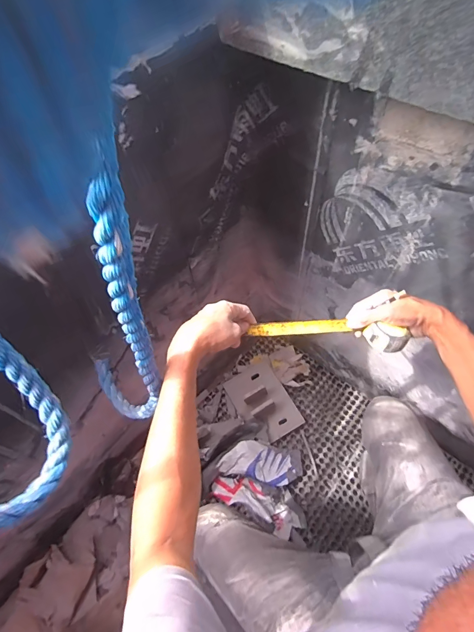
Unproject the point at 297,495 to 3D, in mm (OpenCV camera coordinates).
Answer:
(189, 564, 1086)

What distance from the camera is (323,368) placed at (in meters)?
1.295

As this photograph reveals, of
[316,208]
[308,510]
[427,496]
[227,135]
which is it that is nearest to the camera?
[427,496]

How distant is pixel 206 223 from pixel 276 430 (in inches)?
28.12

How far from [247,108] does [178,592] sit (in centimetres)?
82.6

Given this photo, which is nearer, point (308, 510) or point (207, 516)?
point (207, 516)

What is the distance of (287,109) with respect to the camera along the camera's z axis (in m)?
0.693

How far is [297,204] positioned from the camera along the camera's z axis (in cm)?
84.7

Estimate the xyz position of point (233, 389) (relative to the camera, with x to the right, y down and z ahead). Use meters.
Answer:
(-0.013, 0.264, 1.246)

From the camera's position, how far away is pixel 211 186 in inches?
31.84

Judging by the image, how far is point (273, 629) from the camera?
1.721ft

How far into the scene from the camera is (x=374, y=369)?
113.5 centimetres

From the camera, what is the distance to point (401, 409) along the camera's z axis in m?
0.732

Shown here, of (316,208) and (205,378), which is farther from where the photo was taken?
(205,378)

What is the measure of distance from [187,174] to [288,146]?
0.748 feet

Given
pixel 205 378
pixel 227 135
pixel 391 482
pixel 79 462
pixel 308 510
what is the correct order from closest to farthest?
pixel 391 482
pixel 227 135
pixel 79 462
pixel 308 510
pixel 205 378

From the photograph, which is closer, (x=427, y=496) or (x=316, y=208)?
(x=427, y=496)

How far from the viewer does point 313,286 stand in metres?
1.027

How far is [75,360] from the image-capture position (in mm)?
767

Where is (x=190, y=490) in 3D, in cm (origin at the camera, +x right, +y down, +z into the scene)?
(-5.5, 20.5, 40.6)

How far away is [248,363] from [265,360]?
3.85 inches

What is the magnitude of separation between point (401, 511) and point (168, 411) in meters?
0.469

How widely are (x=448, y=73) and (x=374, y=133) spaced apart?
0.632ft
